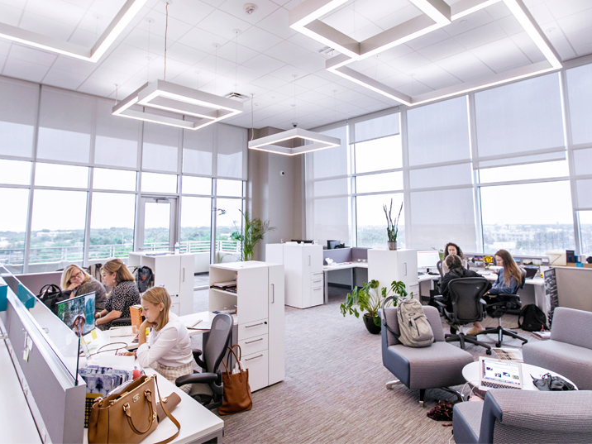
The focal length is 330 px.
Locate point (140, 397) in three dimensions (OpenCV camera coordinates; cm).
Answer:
(-61, 69, 132)

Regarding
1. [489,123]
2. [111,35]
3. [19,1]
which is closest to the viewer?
[111,35]

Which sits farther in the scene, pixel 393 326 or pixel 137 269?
pixel 137 269

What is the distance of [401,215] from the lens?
728 cm

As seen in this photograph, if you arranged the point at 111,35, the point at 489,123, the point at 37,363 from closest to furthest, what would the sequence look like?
1. the point at 37,363
2. the point at 111,35
3. the point at 489,123

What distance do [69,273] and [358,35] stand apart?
4.65 metres

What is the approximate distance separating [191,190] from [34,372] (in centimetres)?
668

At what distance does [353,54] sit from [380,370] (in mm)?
3243

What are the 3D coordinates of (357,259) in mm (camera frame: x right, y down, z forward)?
(1435, 863, 7735)

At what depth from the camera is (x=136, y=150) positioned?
7.05 metres

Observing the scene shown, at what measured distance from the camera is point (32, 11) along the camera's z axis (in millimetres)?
4086

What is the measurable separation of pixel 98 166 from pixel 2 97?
1.75 m

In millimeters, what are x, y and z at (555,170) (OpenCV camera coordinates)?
(4309, -850, 5508)

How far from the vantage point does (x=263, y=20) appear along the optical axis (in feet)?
14.1

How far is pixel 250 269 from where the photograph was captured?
300cm

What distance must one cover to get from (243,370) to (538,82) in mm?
6482

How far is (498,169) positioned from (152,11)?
605 centimetres

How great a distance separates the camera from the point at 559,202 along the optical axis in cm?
546

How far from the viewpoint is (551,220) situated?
217 inches

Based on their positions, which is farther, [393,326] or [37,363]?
[393,326]

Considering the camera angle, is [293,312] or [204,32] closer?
[204,32]

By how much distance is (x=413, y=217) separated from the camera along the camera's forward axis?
7110 millimetres

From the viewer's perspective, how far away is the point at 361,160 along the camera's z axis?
26.8ft
